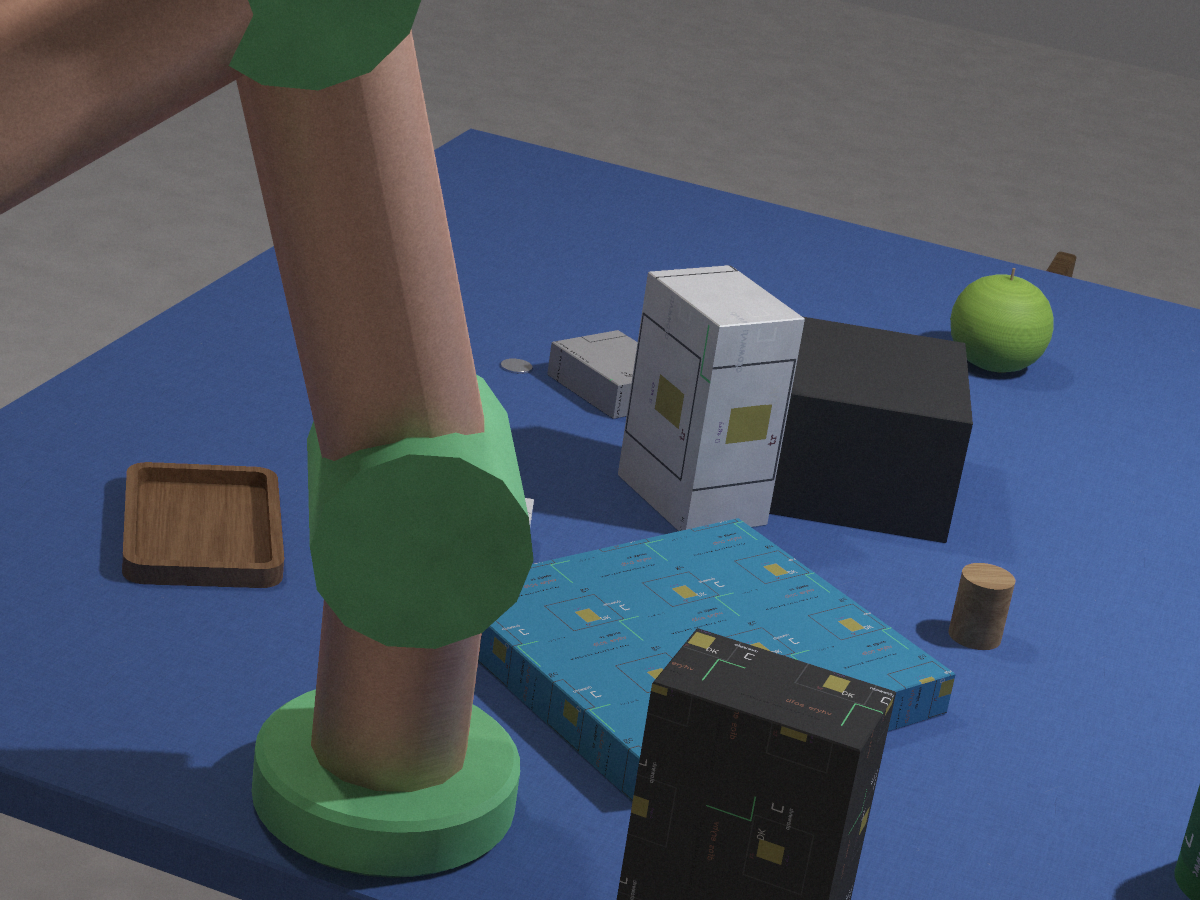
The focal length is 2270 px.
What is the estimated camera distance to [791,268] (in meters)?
2.042

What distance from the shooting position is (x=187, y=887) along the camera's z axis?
7.453 ft

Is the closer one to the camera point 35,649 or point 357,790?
point 357,790

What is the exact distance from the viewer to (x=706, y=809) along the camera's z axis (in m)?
1.071

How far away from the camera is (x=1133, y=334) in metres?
2.005

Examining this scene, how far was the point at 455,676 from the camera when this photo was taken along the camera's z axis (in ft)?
3.789

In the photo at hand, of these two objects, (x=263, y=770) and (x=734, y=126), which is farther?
(x=734, y=126)

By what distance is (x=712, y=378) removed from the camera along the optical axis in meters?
1.493

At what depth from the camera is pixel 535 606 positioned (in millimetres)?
1374

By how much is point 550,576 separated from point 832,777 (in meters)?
0.403

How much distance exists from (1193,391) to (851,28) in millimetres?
3923

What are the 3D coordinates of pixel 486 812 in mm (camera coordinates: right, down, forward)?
(-59, 187, 1172)

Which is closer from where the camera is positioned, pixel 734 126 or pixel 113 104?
pixel 113 104

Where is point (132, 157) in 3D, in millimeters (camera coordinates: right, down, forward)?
(-857, -536, 4162)

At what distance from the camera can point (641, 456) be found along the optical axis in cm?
158.4

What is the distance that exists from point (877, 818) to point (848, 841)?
0.204 meters

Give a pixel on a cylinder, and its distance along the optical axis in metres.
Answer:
(981, 606), 1.444 metres

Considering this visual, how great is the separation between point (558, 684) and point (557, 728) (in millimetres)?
26
